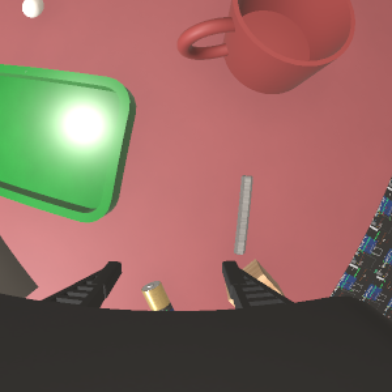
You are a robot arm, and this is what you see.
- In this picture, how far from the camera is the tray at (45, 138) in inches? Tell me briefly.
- In this image, the depth of the tray at (45, 138) is roughly 9 inches.
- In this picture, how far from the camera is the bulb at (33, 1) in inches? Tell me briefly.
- In this image, the depth of the bulb at (33, 1) is roughly 8 inches.
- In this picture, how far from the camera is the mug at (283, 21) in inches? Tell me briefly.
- In this image, the depth of the mug at (283, 21) is roughly 8 inches.
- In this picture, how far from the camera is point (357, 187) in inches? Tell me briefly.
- In this image, the depth of point (357, 187) is roughly 9 inches.
